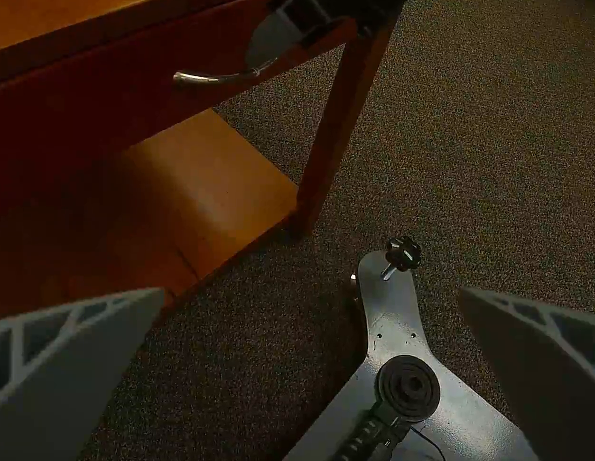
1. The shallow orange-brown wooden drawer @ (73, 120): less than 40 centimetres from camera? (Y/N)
Y
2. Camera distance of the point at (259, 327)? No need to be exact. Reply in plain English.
Seen from the camera, the point at (259, 327) lies at a depth of 80 centimetres.
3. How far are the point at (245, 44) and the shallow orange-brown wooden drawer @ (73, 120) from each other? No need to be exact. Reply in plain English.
A straight line from the point at (245, 44) to the shallow orange-brown wooden drawer @ (73, 120) would be 14 centimetres long.
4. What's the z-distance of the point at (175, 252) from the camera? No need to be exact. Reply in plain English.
Measured from the camera, the point at (175, 252) is 72 centimetres away.
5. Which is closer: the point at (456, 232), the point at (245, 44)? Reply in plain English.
Looking at the point at (456, 232) and the point at (245, 44), the camera sits closer to the point at (245, 44).
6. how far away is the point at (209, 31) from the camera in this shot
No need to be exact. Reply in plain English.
The picture puts the point at (209, 31) at a depth of 30 centimetres.
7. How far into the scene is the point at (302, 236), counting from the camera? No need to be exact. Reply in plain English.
From the viewpoint of this photo, the point at (302, 236) is 90 centimetres away.
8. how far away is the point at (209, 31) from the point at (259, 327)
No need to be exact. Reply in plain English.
distance from the point at (259, 327) to the point at (209, 31) is roughly 58 centimetres
